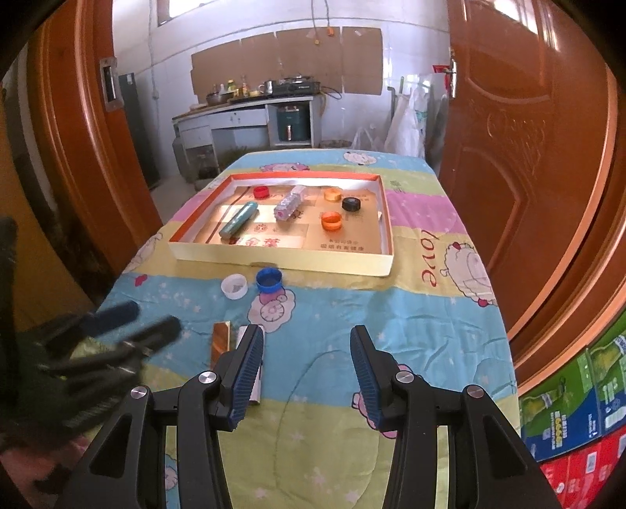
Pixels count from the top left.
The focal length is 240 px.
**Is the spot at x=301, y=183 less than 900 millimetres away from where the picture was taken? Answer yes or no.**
yes

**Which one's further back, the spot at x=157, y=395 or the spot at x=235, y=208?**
the spot at x=235, y=208

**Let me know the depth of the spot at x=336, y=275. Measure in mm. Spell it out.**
two hundred seventy-nine millimetres

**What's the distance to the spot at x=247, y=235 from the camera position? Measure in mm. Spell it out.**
three hundred forty-five millimetres

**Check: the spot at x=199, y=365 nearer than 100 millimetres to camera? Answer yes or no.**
no

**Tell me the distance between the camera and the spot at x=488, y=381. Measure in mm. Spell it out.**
one hundred sixty-seven millimetres

